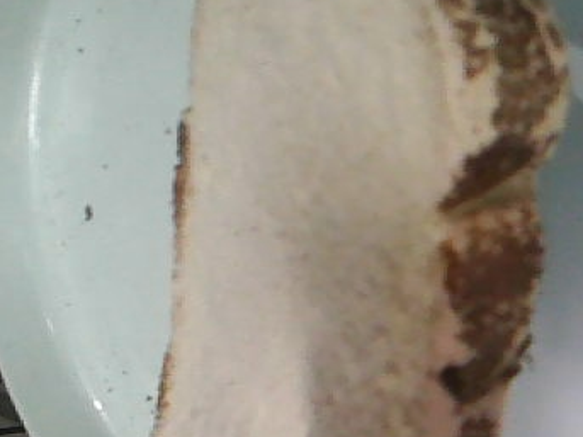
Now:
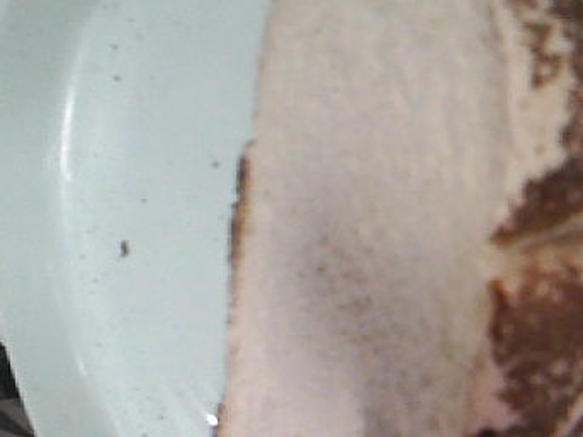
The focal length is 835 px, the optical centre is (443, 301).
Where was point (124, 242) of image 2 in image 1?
[89, 207]
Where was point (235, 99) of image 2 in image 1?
[182, 67]
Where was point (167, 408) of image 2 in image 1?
[130, 364]
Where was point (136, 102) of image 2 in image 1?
[96, 72]
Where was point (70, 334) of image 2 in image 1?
[42, 295]
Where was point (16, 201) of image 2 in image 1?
out of view
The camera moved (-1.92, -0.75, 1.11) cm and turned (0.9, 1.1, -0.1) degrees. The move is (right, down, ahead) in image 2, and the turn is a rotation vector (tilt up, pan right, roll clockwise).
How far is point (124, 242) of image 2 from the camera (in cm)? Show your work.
Same point in image 1: (89, 207)
Lens distortion: small
Without the rotation = (89, 207) rotated by (-0.9, -1.1, 0.1) degrees = (71, 219)
Disparity in x = 71 - 124 = -53 px
Pixels from centre = 71 - 443 = -372 px
Depth = (focal length * move right - pixels from centre * move ahead) / disparity = (835 * (-1.92) - (-372) * 1.11) / (-53) = (-1603.2 - (-412.92)) / (-53) = -1190.28 / (-53) = 22.5 cm
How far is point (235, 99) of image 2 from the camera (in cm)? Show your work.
Same point in image 1: (182, 67)
Lens distortion: small
Without the rotation = (182, 67) rotated by (-0.9, -1.1, 0.1) degrees = (166, 79)
Disparity in x = 166 - 235 = -69 px
Pixels from centre = 166 - 443 = -277 px
Depth = (focal length * move right - pixels from centre * move ahead) / disparity = (835 * (-1.92) - (-277) * 1.11) / (-69) = (-1603.2 - (-307.47)) / (-69) = -1295.73 / (-69) = 18.8 cm
